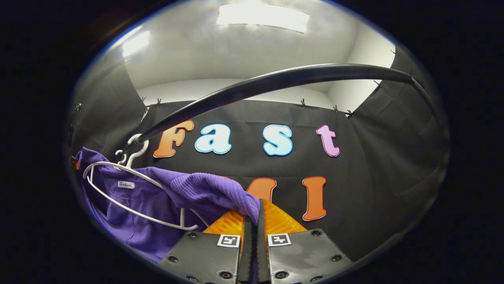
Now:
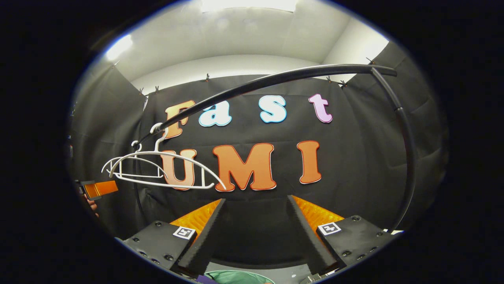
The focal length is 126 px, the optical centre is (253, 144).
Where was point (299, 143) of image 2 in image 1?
[305, 179]
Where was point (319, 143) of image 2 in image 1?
[326, 179]
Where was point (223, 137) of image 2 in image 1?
[220, 166]
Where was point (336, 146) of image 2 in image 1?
[343, 181]
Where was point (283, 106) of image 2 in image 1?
[289, 138]
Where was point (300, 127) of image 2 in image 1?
[306, 161]
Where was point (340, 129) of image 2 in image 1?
[347, 164]
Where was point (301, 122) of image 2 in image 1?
[308, 156]
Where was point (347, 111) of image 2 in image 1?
[354, 142]
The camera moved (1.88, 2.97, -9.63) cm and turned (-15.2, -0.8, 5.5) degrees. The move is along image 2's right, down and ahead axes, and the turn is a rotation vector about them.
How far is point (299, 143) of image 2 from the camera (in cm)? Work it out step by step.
Same point in image 1: (305, 179)
Lens distortion: too large to triangulate
Depth ≈ 79.2 cm
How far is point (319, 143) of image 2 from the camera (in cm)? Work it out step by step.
Same point in image 1: (326, 179)
Lens distortion: too large to triangulate
Depth ≈ 79.7 cm
